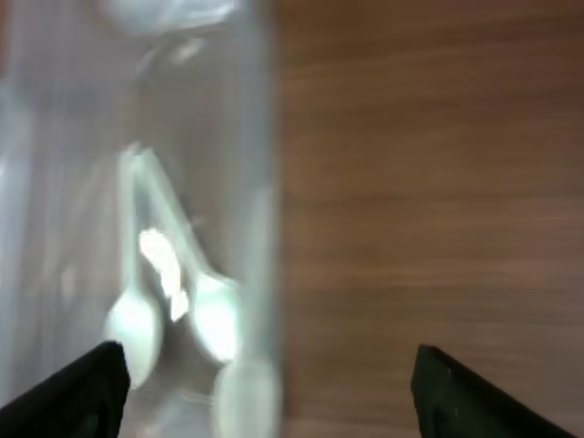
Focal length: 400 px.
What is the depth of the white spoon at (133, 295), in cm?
29.0
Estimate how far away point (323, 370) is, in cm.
24.7
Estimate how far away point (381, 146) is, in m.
0.26
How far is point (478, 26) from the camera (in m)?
0.26
